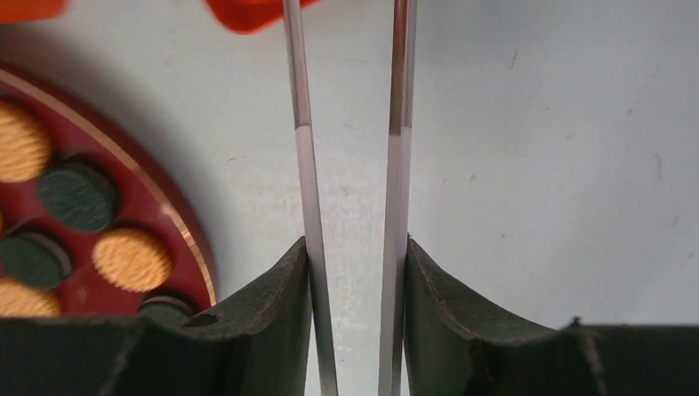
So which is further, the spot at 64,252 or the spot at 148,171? The spot at 64,252
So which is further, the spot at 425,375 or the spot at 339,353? The spot at 339,353
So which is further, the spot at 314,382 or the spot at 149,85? The spot at 314,382
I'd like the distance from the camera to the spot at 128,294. Around 11.3 inches
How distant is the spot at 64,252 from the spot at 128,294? Around 2.0 inches
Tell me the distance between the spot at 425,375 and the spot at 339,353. Around 9.1 inches
